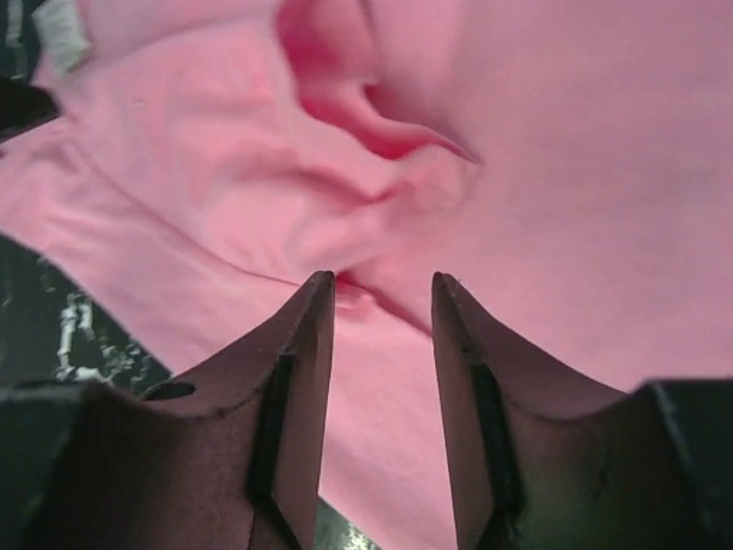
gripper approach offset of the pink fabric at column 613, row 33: 8.2 centimeters.
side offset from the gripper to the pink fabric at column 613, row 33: Right by 7.6 centimeters.
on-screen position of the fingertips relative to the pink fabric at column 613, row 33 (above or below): Below.
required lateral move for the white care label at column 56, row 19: Left.
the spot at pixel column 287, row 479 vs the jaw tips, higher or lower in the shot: Lower.
